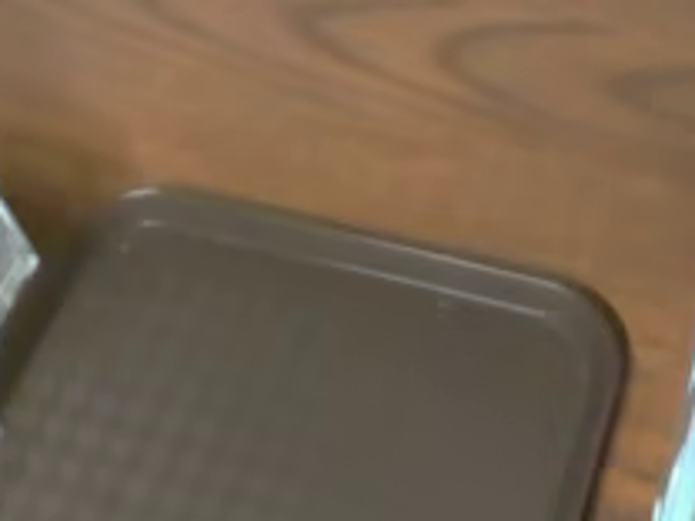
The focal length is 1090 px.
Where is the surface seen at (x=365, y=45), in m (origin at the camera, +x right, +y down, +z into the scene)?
(0.014, -0.126, 0.652)

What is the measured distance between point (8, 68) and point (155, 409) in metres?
0.256

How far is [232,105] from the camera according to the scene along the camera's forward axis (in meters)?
0.645

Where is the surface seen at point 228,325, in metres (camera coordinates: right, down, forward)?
(-0.057, 0.034, 0.566)

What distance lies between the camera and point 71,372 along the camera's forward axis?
56.7 centimetres

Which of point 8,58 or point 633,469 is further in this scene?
point 8,58

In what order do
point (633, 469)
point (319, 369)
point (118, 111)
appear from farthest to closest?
1. point (118, 111)
2. point (319, 369)
3. point (633, 469)

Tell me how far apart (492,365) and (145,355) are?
174mm

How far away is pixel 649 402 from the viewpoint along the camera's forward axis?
1.648ft

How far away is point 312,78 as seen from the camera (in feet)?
2.119

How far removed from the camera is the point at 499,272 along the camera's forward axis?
542 millimetres

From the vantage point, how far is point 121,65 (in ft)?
2.213

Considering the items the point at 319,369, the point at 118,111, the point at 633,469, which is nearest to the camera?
the point at 633,469

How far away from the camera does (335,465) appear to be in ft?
1.688

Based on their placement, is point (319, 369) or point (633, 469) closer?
point (633, 469)

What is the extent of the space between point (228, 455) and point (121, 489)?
0.169 ft

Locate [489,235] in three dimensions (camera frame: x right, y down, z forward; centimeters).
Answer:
(7.6, -1.3, 56.8)

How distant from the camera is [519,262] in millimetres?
555

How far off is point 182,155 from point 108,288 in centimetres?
9.0

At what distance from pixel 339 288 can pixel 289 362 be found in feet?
0.153

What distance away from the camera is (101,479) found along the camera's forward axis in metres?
0.533

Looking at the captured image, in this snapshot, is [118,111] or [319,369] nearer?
[319,369]
